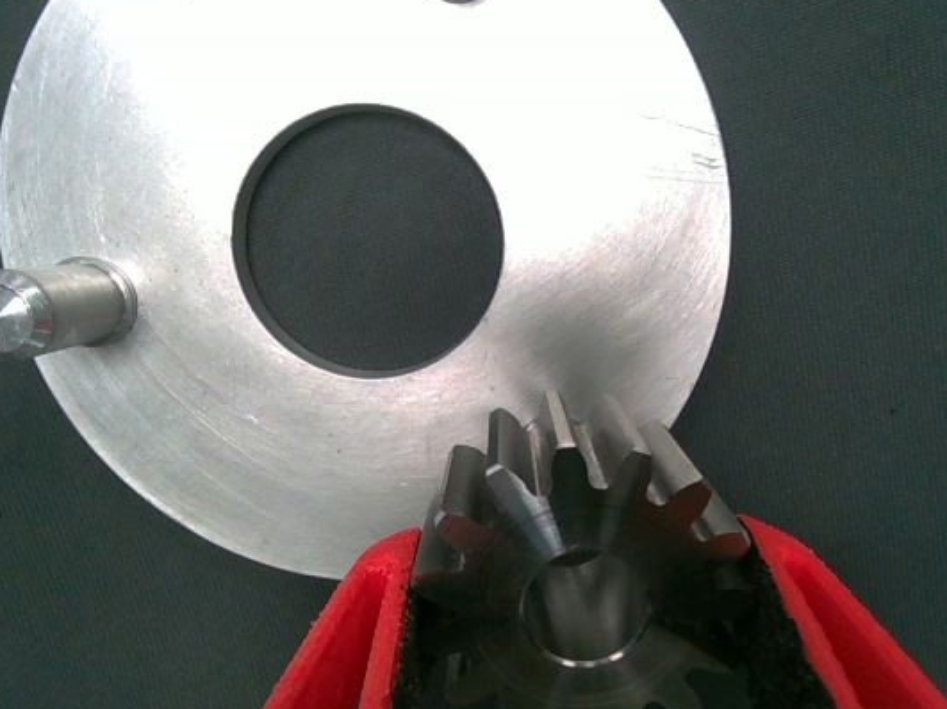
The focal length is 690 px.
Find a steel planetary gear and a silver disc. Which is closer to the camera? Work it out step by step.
Steel planetary gear: pixel (582, 549), depth ≈ 7.9 cm
Silver disc: pixel (170, 63), depth ≈ 11.8 cm
Depths: 7.9 < 11.8
Closer: steel planetary gear
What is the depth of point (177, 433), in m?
0.131
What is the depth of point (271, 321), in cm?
13.2
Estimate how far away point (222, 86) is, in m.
0.119
